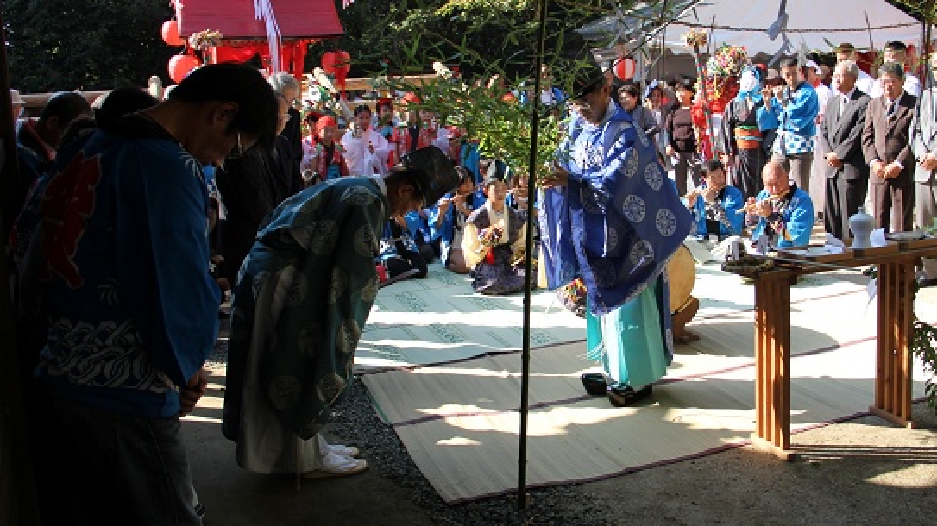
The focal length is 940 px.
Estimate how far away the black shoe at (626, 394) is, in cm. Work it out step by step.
Edges: (605, 394), (652, 393)
Actual span across the line of sight ≈ 22.9 cm
Apparent span = √((652 - 605)² + (394 - 393)²) = 47 px
Depth = focal length · actual span / apparent span = 940 · 22.9 / 47 = 458.0 cm
